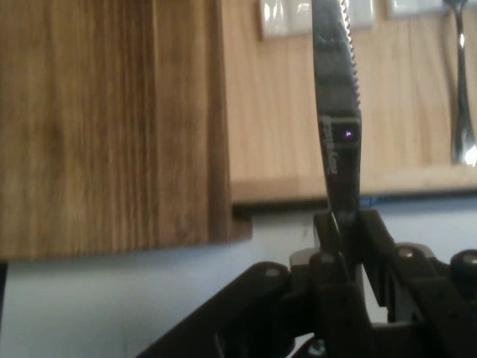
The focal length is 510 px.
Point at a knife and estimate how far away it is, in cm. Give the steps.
Position in the image: (335, 67)
Edge pixels: (315, 96), (357, 92)
Span in the image = sqrt((357 - 315)^2 + (96 - 92)^2) = 42 px
Actual span: about 1.4 cm
Depth = focal length * actual span / span in the image = 510 * 1.4 / 42 = 17.0 cm
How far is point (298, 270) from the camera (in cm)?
14.2
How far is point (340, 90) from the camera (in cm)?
17.0
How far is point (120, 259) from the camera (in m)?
0.485
